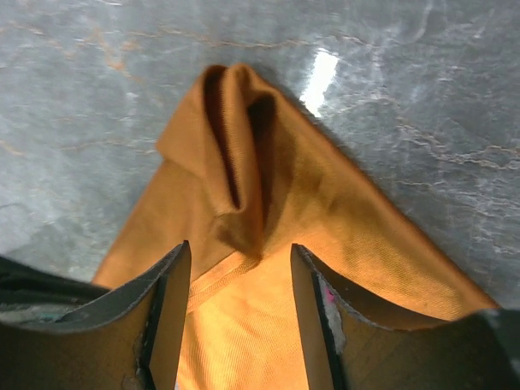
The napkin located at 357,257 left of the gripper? no
